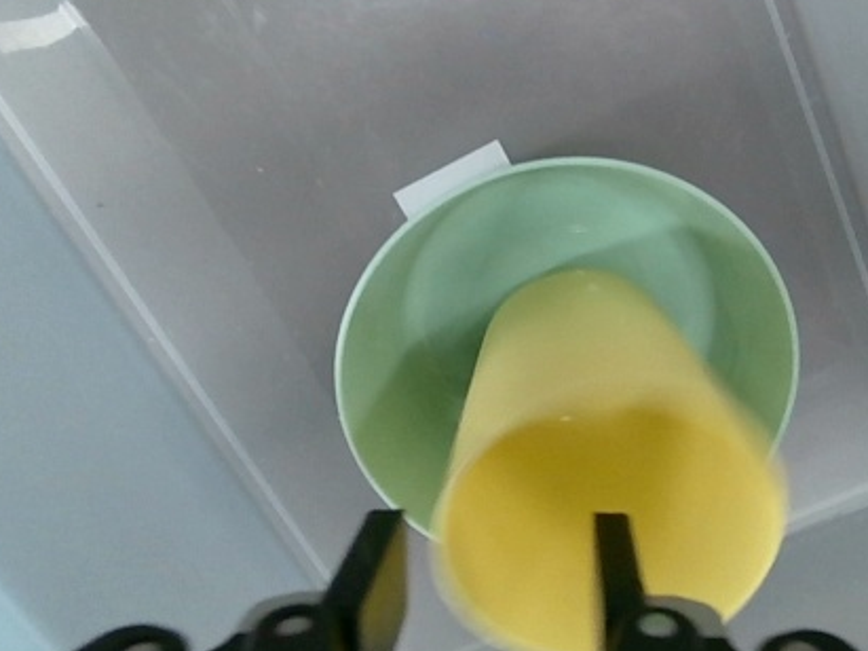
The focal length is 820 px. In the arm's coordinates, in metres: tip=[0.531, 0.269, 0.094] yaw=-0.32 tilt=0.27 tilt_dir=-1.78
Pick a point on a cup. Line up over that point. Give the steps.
Cup: at (607, 451)
Going straight down, the gripper lands at: (505, 328)
Offset right in the picture ≈ 0.029 m
Offset up in the picture ≈ -0.027 m
Picture right, in the arm's axes = (cos(yaw), sin(yaw)) = (cos(-0.32), sin(-0.32)) = (0.949, -0.315)
Picture up, in the arm's axes = (-sin(yaw), cos(yaw)) = (0.315, 0.949)
Move = offset right × picture right + offset up × picture up = 0.029 × (0.949, -0.315) + (-0.027) × (0.315, 0.949) = (0.019, -0.035) m
Target = tip + move = (0.531, 0.269) + (0.019, -0.035) = (0.550, 0.234) m
Length of the move = √(0.019² + (-0.035)²) = 0.040 m
Lined up before the move (within 0.02 m)? 0.040 ≥ 0.02, so no
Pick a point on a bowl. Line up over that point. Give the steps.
Bowl: at (438, 345)
Going straight down, the gripper lands at: (505, 328)
Offset right in the picture ≈ -0.022 m
Offset up in the picture ≈ -0.005 m
Picture right, in the arm's axes = (cos(yaw), sin(yaw)) = (cos(-0.32), sin(-0.32)) = (0.949, -0.315)
Picture up, in the arm's axes = (-sin(yaw), cos(yaw)) = (0.315, 0.949)
Move = offset right × picture right + offset up × picture up = -0.022 × (0.949, -0.315) + (-0.005) × (0.315, 0.949) = (-0.022, 0.002) m
Target = tip + move = (0.531, 0.269) + (-0.022, 0.002) = (0.509, 0.271) m
Length of the move = √((-0.022)² + 0.002²) = 0.022 m
Lined up before the move (within 0.02 m)? 0.022 ≥ 0.02, so no
